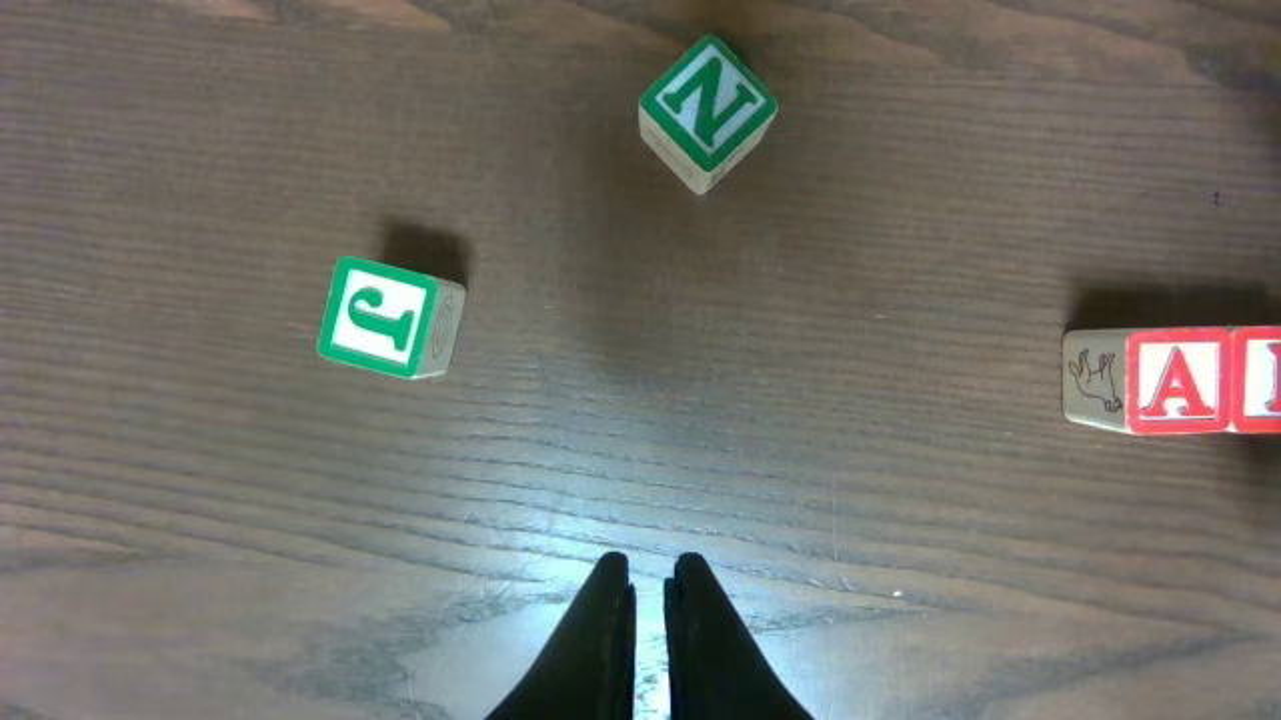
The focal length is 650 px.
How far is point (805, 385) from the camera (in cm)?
21.5
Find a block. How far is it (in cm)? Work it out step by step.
Position in the image: (709, 109)
Opposite edges: (666, 74), (744, 155)
Size in the image = √((744 - 666)² + (155 - 74)²) = 112 px
Actual size ≈ 3.1 cm
Distance = focal length · actual size / size in the image = 650 · 3.1 / 112 = 18.0 cm
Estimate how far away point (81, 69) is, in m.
0.213
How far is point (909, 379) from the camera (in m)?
0.215
